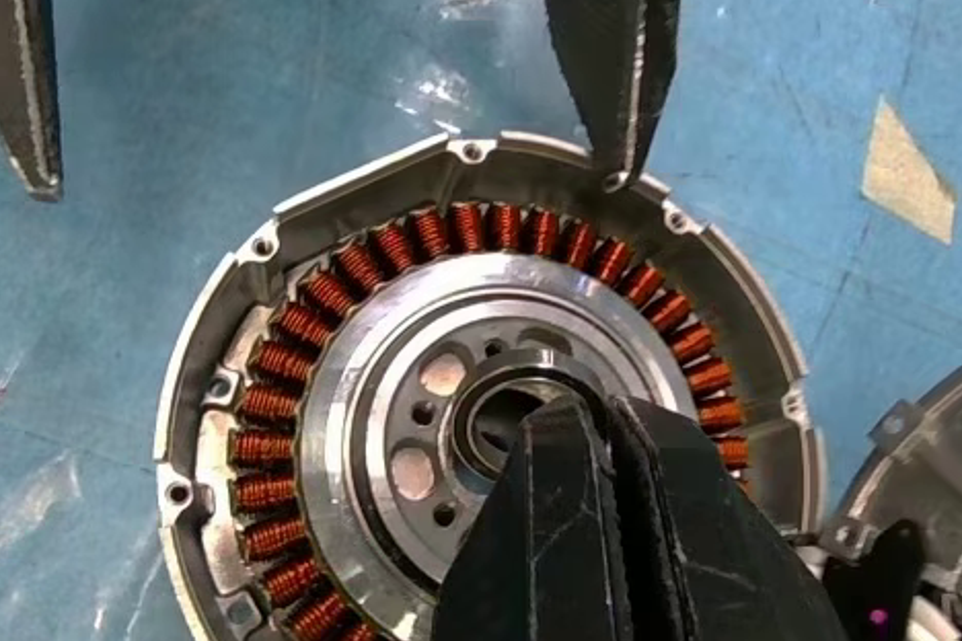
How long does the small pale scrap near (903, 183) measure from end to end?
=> Around 1.2 in long.
